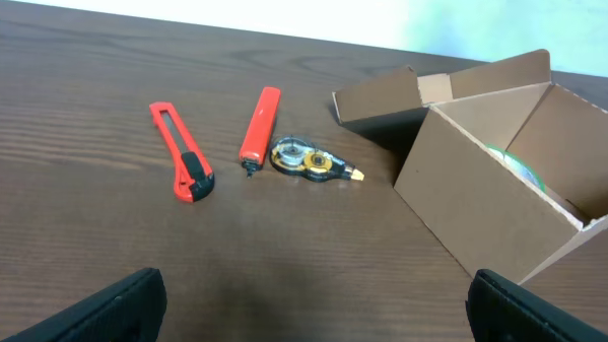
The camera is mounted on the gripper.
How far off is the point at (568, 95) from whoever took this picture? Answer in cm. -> 34.2 cm
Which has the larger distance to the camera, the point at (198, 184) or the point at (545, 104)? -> the point at (545, 104)
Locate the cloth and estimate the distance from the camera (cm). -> not in frame
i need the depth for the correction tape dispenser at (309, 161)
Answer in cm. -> 32.6 cm
